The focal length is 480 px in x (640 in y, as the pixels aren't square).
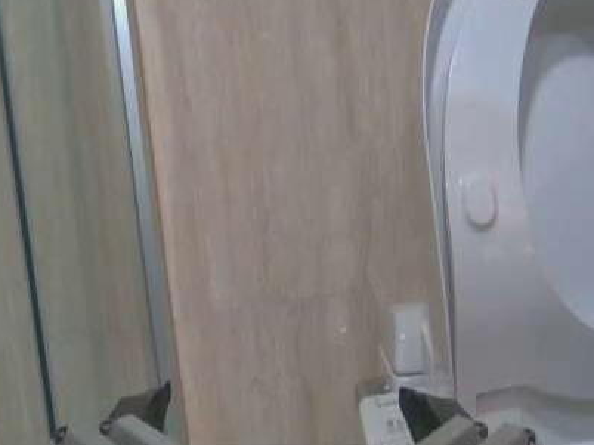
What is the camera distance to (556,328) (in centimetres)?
51.5

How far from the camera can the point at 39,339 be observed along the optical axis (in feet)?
1.52

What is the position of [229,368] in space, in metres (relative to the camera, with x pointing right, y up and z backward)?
(-0.129, -0.205, -0.878)

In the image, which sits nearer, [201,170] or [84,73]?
[84,73]

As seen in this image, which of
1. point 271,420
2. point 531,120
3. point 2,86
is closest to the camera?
point 2,86

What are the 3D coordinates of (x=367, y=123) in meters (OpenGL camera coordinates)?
(0.125, 0.136, -0.892)

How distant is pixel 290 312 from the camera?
2.897ft

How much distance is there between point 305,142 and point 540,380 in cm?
50.3

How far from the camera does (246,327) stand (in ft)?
2.89

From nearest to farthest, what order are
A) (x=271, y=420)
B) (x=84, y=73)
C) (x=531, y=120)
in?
(x=531, y=120), (x=84, y=73), (x=271, y=420)

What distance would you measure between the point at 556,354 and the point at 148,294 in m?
0.62

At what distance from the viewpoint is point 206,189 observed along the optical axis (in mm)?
888

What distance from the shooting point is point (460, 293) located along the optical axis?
516 mm

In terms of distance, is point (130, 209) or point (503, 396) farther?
point (130, 209)

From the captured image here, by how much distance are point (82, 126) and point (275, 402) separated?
1.607ft

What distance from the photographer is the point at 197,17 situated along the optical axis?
0.89 metres

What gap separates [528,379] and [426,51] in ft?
0.99

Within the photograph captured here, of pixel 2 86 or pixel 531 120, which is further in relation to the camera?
pixel 531 120

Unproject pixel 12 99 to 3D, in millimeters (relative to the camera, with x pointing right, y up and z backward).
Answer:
(-313, 101, -505)

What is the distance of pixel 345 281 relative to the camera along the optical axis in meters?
0.89

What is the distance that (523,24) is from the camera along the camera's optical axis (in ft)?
1.86

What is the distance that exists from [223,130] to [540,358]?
0.59m

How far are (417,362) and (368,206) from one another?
0.871 ft
